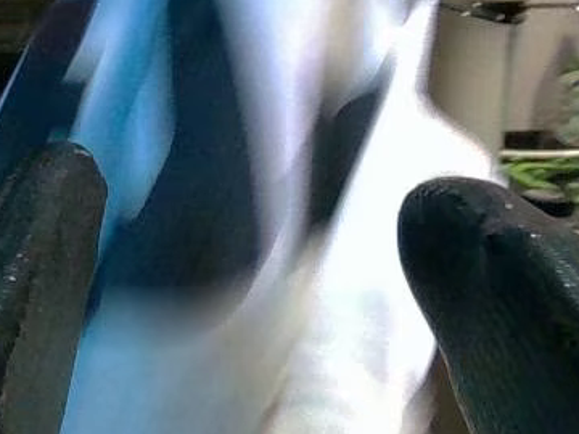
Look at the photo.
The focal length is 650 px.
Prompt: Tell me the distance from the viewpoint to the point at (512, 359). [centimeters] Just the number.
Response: 7.8

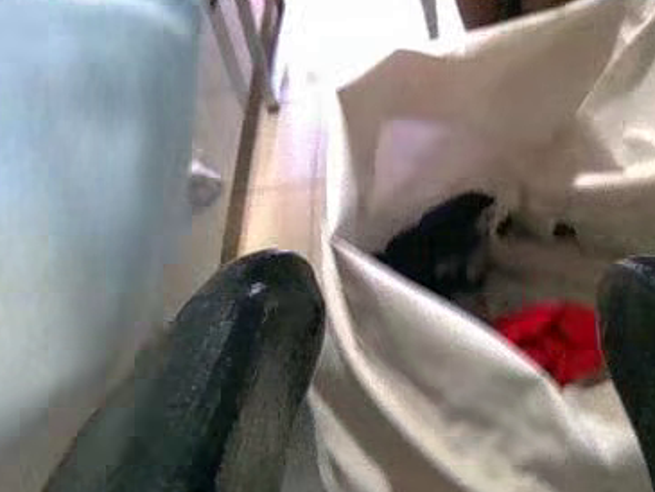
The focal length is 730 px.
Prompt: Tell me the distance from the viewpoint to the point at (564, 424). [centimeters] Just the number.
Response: 33.4

